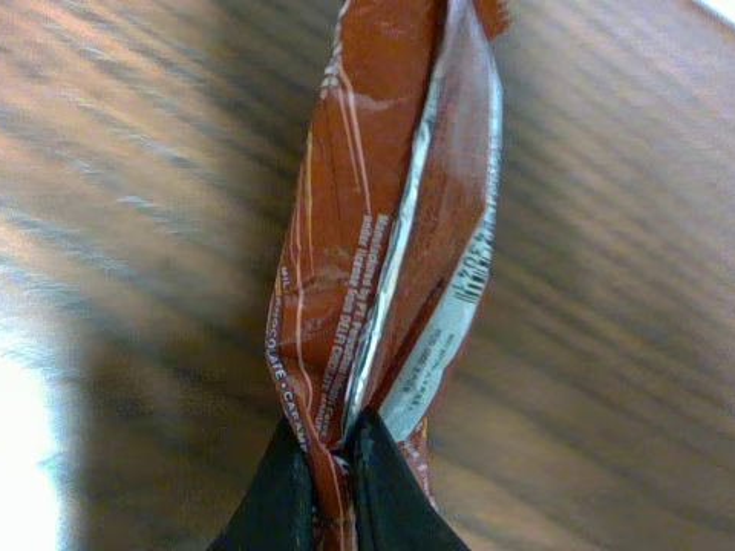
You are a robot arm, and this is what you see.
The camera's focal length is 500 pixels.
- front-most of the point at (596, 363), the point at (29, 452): the point at (29, 452)
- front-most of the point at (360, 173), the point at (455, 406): the point at (360, 173)
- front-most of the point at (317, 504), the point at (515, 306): the point at (317, 504)
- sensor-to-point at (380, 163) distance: 75mm
